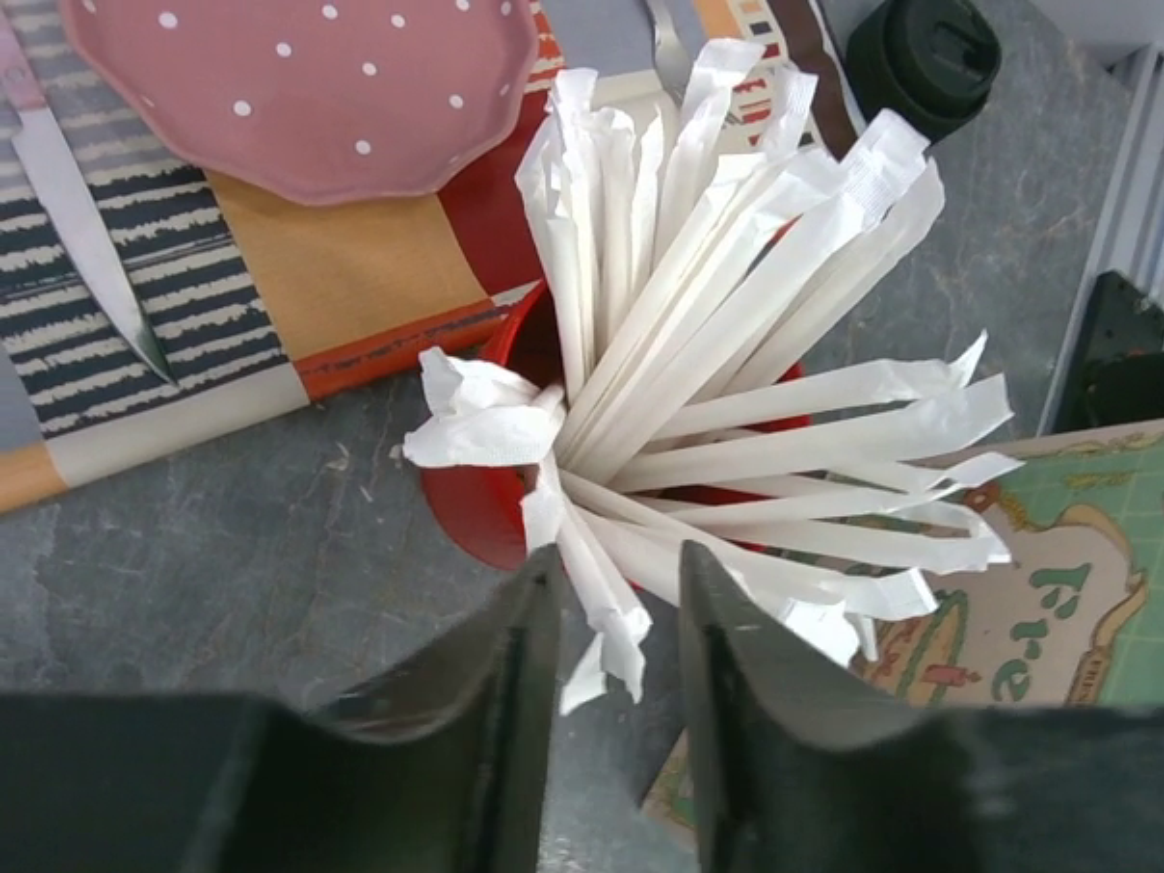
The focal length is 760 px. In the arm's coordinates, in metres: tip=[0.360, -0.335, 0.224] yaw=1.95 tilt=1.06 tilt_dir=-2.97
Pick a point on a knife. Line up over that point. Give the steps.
Knife: at (78, 212)
Where the gripper would land: (466, 569)
Offset right in the picture ~ -0.160 m
Offset up in the picture ~ 0.140 m
Picture right, in the arm's axes = (cos(yaw), sin(yaw)) = (cos(1.95), sin(1.95)) = (-0.370, 0.929)
Picture up, in the arm's axes = (-sin(yaw), cos(yaw)) = (-0.929, -0.370)
Move = offset right * picture right + offset up * picture up = -0.160 * (-0.370, 0.929) + 0.140 * (-0.929, -0.370) = (-0.071, -0.200) m
Goal = tip + move = (0.360, -0.335) + (-0.071, -0.200) = (0.289, -0.535) m
Length of the move = sqrt((-0.071)**2 + (-0.200)**2) = 0.212 m
Lined up already (within 0.02 m)? 0.212 >= 0.02, so no
